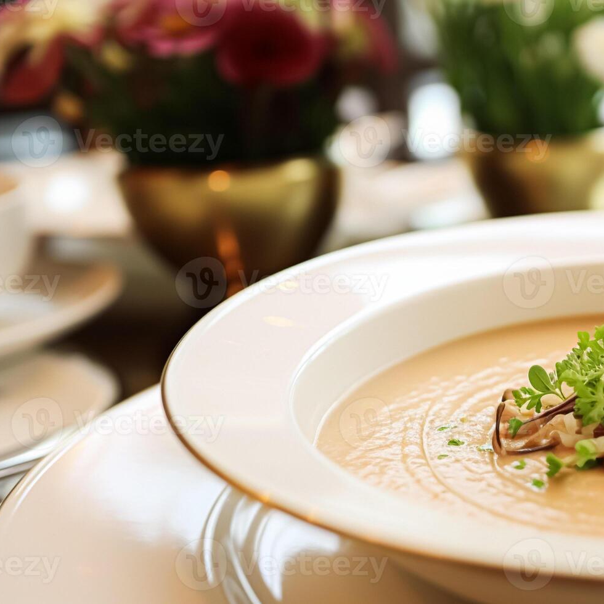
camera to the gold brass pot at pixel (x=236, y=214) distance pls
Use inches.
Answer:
27.1 inches
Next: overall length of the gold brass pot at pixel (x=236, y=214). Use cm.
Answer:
9.6 centimetres
